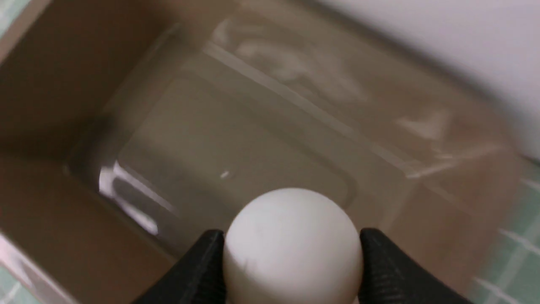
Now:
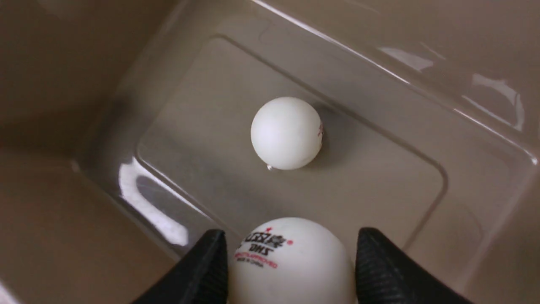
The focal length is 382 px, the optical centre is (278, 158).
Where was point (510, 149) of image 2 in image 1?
[395, 165]
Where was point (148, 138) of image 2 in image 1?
[128, 148]
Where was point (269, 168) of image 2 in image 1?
[225, 175]
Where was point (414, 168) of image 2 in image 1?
[330, 176]
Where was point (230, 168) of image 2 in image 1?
[194, 174]
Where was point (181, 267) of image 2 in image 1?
on the gripper
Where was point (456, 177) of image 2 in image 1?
[358, 184]
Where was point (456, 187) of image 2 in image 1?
[358, 191]
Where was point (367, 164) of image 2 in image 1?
[297, 173]
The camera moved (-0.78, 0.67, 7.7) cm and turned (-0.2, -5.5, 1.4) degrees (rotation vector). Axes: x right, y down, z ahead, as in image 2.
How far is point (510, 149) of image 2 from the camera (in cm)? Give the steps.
Same point in image 1: (395, 165)
Lens distortion: small
With the camera's turn undone = (395, 165) rotated by (0.2, 5.5, -1.4) degrees = (437, 160)
Shift in x = 437 - 510 = -73 px
Pixels from centre = 437 - 278 = 159 px
Depth = (focal length * move right - pixels from centre * move ahead) / shift = (382 * (-0.78) - 159 * 7.7) / (-73) = (-297.96 - 1224.3) / (-73) = -1522.26 / (-73) = 20.9 cm
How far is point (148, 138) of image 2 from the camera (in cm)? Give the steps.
Same point in image 1: (128, 148)
Lens distortion: small
With the camera's turn undone = (128, 148) rotated by (0.2, 5.5, -1.4) degrees = (169, 150)
Shift in x = 169 - 148 = 21 px
Pixels from centre = 169 - 278 = -109 px
Depth = (focal length * move right - pixels from centre * move ahead) / shift = (382 * (-0.78) - (-109) * 7.7) / 21 = (-297.96 - (-839.3)) / 21 = 541.34 / 21 = 25.8 cm
